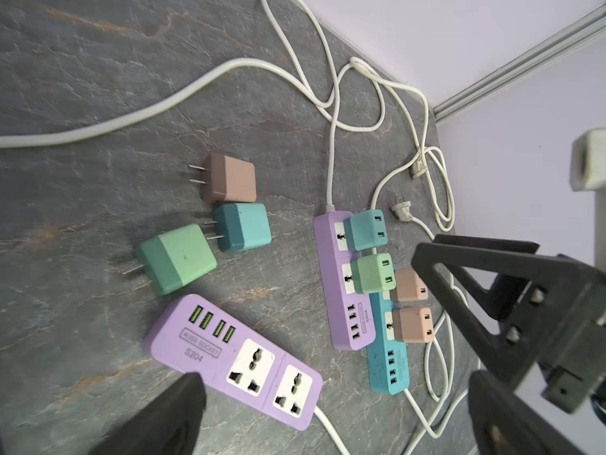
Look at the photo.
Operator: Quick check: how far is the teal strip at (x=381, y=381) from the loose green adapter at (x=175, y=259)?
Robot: 28.2cm
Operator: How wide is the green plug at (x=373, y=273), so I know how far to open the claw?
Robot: 5.0cm
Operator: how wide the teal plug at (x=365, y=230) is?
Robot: 5.0cm
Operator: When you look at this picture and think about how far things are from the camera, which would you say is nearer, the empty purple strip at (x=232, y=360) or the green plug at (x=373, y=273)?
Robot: the empty purple strip
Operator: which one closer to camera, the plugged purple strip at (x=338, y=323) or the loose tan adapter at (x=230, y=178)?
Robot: the loose tan adapter
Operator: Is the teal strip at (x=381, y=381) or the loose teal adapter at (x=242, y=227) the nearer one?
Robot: the loose teal adapter
